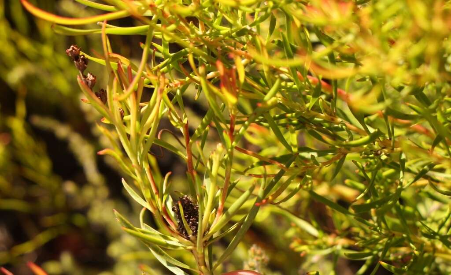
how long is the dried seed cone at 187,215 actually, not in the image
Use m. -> Approximately 0.015 m.
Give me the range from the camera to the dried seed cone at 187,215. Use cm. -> Around 26.3 cm.
